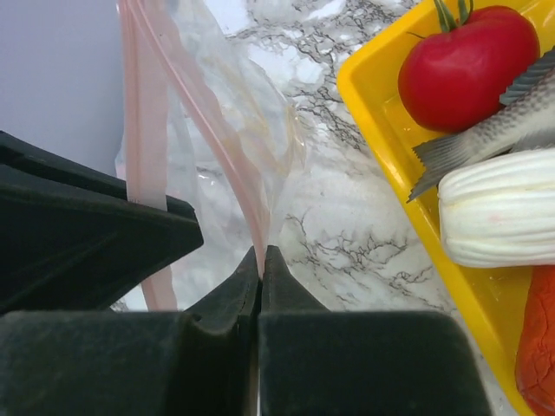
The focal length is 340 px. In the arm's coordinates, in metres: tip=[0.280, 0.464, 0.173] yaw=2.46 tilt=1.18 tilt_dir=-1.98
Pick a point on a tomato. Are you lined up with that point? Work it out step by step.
Tomato: pixel (455, 74)
Where the gripper would land, going straight down: (376, 268)
Error right in the image ≈ 0.079 m
Error up in the image ≈ 0.101 m
Image right, in the arm's axes = (cos(yaw), sin(yaw)) = (cos(2.46), sin(2.46)) = (-0.777, 0.630)
Image up, in the arm's axes = (-sin(yaw), cos(yaw)) = (-0.630, -0.777)
Move = error right × image right + error up × image up = 0.079 × (-0.777, 0.630) + 0.101 × (-0.630, -0.777) = (-0.125, -0.029) m
Goal = tip + move = (0.280, 0.464) + (-0.125, -0.029) = (0.155, 0.435) m
Length of the move = √((-0.125)² + (-0.029)²) = 0.128 m
Lined up (within 0.02 m)? 0.128 ≥ 0.02, so no
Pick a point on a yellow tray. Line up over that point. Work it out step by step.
Yellow tray: pixel (490, 296)
Where the gripper would land, going straight down: (376, 268)
Error right in the image ≈ 0.078 m
Error up in the image ≈ -0.022 m
Image right, in the arm's axes = (cos(yaw), sin(yaw)) = (cos(2.46), sin(2.46)) = (-0.777, 0.630)
Image up, in the arm's axes = (-sin(yaw), cos(yaw)) = (-0.630, -0.777)
Move = error right × image right + error up × image up = 0.078 × (-0.777, 0.630) + (-0.022) × (-0.630, -0.777) = (-0.047, 0.066) m
Goal = tip + move = (0.280, 0.464) + (-0.047, 0.066) = (0.233, 0.530) m
Length of the move = √((-0.047)² + 0.066²) = 0.081 m
Lined up already (within 0.02 m)? 0.081 ≥ 0.02, so no
